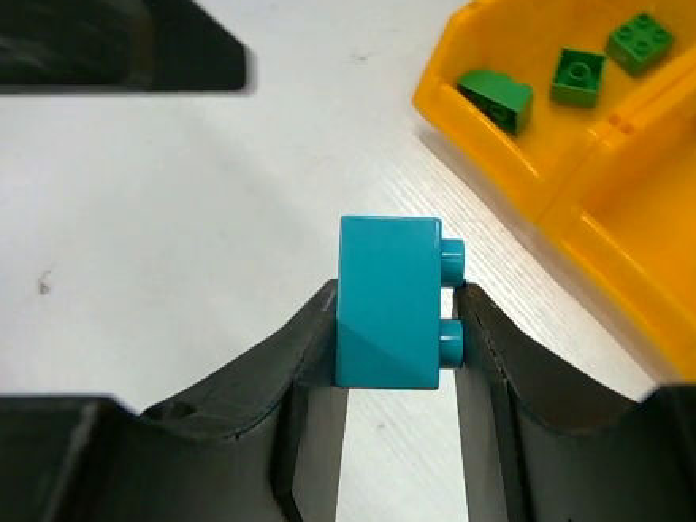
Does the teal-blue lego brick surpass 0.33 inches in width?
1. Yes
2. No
1

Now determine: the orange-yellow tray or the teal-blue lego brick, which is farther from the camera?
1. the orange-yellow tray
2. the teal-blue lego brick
1

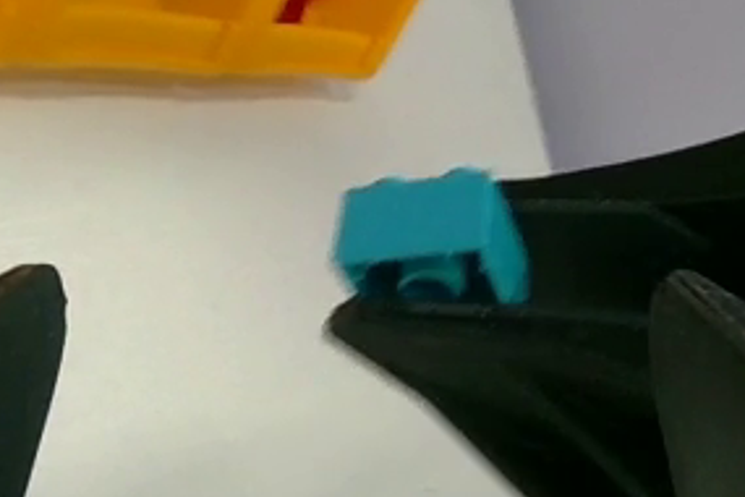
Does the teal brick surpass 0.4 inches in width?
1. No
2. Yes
2

